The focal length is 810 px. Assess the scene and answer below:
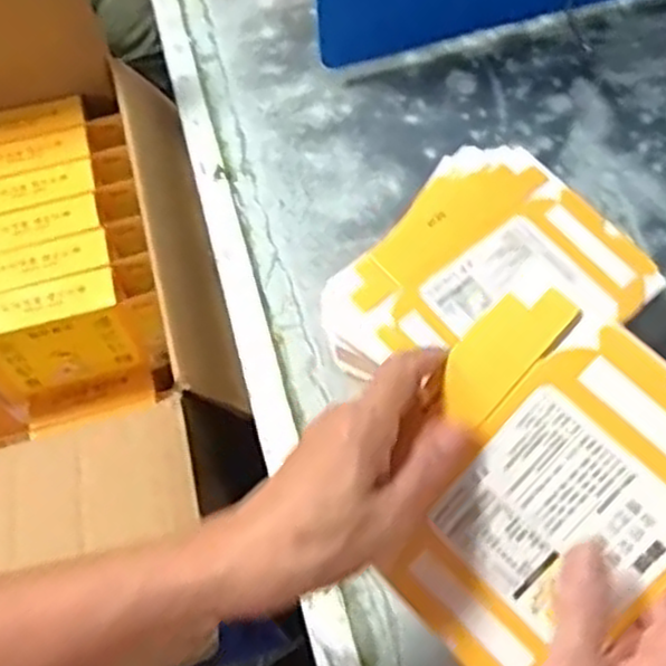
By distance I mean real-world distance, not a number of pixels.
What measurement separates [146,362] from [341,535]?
0.39 metres

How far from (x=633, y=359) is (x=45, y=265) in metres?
0.46

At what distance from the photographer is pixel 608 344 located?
0.36 metres

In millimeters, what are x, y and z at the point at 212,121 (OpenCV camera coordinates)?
(-103, -185, 697)

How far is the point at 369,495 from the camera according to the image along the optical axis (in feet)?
1.16

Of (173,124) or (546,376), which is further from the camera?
(173,124)

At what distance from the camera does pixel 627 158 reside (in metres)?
0.65

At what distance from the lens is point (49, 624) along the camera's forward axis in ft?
1.14

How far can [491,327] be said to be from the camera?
15.01 inches

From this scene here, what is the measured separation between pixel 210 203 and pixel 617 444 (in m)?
0.40

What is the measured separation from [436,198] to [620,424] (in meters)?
0.24

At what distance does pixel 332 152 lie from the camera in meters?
0.67

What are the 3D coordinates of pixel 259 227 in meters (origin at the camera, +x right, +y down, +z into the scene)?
(-0.057, -0.085, 0.640)

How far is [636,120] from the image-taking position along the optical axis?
0.67 m

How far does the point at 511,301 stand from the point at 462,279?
0.462 ft

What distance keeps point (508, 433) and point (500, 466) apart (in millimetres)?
17

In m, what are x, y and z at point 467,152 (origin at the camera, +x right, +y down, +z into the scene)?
(0.098, -0.132, 0.580)

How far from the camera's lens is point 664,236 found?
606mm

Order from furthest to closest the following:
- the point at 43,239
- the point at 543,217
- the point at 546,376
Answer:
the point at 43,239 > the point at 543,217 > the point at 546,376

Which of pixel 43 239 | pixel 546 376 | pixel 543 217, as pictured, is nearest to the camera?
pixel 546 376

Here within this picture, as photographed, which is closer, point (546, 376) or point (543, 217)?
point (546, 376)

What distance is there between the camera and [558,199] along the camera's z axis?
0.54 meters
